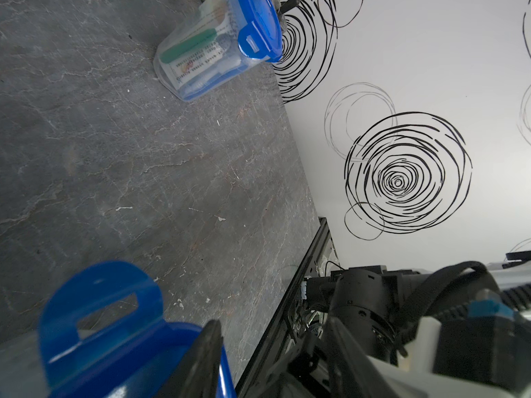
For the fingertips to be even with the blue lid seen at (259,36), the arm must advance 21.0 cm.
The camera is separated from the container seen at (227,38) by 24.2 cm.
In image space, the end effector points at the blue lid seen at (259,36) after moving up.
